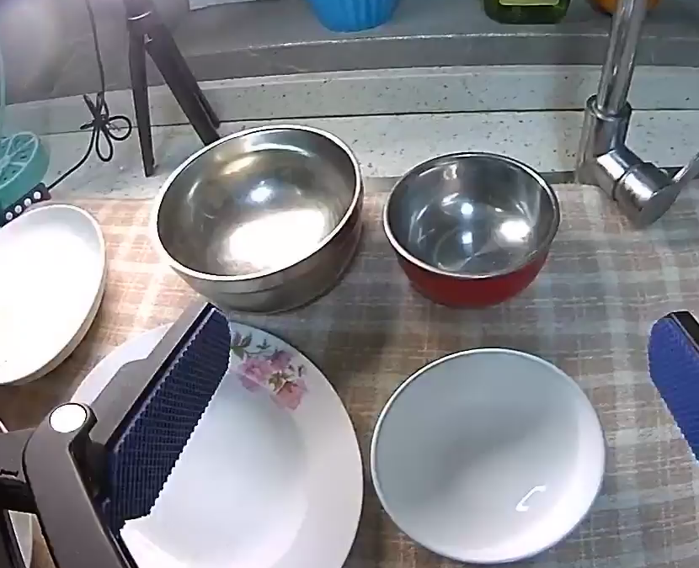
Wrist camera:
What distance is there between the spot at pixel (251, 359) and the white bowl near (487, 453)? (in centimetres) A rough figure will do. 15 centimetres.
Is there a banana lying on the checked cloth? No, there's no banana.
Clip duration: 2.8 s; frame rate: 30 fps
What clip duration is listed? The listed clip duration is 2.8 s.
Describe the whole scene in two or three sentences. Metal bowls and white dishes are set out on a checked cloth beside a chrome faucet. One of the plates has a floral design, and blue-padded gripper fingers reach in from both sides. Behind the cloth are a speckled ledge, black stand legs and a looped dark cable.
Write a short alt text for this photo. A gripper hovers over bowls and plates laid out on a checked cloth near a faucet.
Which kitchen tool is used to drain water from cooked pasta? A colander
